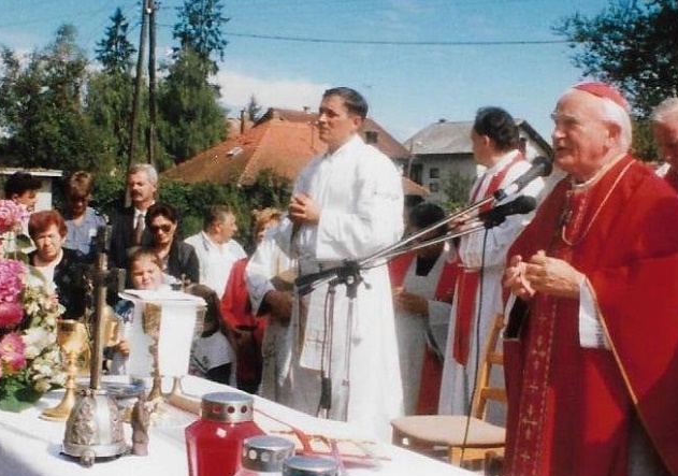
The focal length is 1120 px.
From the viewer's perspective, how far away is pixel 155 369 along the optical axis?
3378 mm

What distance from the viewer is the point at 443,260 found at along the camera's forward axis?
7363mm

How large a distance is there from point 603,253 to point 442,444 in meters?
1.31

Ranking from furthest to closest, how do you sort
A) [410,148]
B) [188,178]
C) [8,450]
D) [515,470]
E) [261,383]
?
[410,148] > [188,178] > [261,383] > [515,470] > [8,450]

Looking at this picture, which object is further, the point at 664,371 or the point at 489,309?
the point at 489,309

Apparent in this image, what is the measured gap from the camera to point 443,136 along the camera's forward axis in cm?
7820

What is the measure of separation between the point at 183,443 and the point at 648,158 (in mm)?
25970

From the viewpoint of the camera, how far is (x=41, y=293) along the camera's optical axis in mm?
3918

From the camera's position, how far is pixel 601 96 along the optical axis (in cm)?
395

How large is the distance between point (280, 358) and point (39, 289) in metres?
3.61

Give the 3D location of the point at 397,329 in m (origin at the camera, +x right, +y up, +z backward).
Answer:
(0.40, -0.63, -7.78)

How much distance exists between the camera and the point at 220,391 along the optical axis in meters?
2.76

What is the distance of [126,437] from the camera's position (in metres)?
3.11

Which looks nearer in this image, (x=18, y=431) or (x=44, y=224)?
(x=18, y=431)

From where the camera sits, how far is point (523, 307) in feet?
13.3

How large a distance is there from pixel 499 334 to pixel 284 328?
105 inches

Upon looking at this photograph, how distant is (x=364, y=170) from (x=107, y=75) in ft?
172

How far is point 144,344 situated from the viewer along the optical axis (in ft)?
11.9

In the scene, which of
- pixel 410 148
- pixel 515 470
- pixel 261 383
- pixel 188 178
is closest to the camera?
pixel 515 470

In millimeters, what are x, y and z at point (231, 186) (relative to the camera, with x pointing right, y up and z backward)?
(-3559, 1740, -37663)

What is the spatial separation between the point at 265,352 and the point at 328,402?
1284 millimetres

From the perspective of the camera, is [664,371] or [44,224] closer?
[664,371]

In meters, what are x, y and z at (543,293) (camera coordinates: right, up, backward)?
(0.70, -0.19, -3.83)
